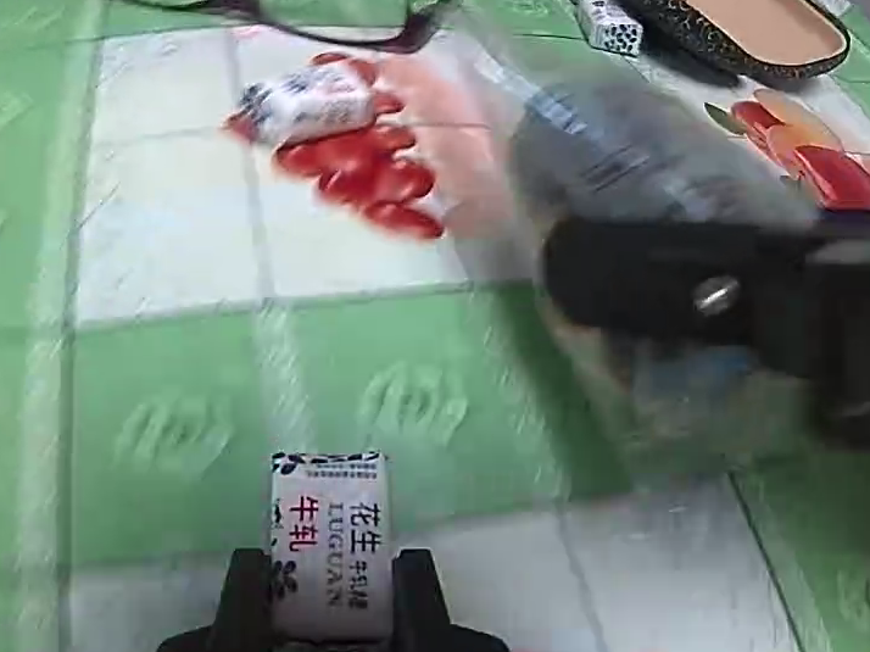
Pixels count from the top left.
| the white candy at 329,551 measured length | 32 mm |
| the white candy at 329,551 aperture needed | 20 mm |
| the white candy at 329,551 distance to camera | 118 mm |
